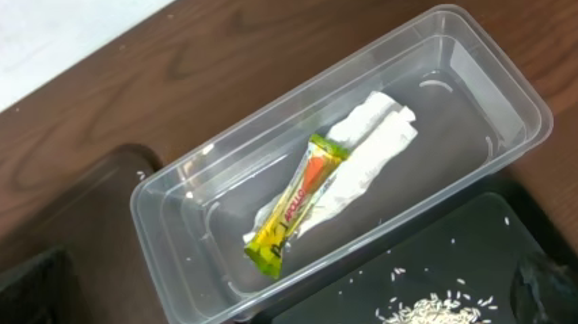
I need the distance between the fingertips and the orange-and-green wrapper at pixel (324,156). -> Roughly 33.0 cm.
